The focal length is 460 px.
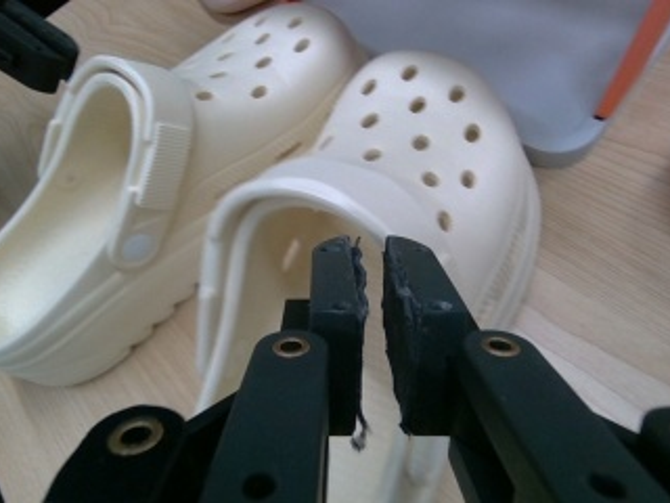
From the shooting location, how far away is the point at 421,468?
0.445ft

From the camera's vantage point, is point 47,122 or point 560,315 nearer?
point 560,315

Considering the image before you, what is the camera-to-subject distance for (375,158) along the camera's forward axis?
0.651 feet

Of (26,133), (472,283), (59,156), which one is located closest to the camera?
(472,283)

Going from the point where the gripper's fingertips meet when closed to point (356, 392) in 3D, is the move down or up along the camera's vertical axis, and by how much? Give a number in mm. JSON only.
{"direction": "down", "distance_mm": 19}

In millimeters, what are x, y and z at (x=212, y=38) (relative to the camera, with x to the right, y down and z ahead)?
(-100, -174, 371)

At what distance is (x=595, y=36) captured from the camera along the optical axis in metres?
0.26

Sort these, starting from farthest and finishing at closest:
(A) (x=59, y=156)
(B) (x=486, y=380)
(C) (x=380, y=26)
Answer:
(C) (x=380, y=26) → (A) (x=59, y=156) → (B) (x=486, y=380)

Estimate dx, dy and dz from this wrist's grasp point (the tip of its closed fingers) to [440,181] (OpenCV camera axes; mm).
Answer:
(35, -35, 74)

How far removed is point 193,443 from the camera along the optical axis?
6.0cm

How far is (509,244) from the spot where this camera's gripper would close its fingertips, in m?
0.10

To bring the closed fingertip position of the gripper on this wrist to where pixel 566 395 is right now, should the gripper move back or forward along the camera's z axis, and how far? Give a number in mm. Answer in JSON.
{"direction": "back", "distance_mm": 51}

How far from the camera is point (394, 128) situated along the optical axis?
0.20 metres

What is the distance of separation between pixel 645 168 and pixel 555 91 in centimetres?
6.1

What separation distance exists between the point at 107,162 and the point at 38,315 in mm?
93

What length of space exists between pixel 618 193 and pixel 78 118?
0.880 feet

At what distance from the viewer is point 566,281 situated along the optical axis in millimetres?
207

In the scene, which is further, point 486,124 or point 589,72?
point 589,72

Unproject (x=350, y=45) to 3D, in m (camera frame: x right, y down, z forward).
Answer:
(0.008, -0.111, 0.244)

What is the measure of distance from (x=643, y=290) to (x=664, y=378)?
0.04 metres

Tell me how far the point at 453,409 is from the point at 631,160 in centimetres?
21.0

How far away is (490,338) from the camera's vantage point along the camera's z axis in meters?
0.07

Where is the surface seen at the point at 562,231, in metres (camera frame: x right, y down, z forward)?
(0.109, -0.010, 0.219)

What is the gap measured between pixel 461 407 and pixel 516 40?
26.5 centimetres

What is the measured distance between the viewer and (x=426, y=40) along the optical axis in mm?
295

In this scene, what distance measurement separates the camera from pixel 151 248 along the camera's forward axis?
21.2 centimetres

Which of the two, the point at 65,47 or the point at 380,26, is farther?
the point at 380,26
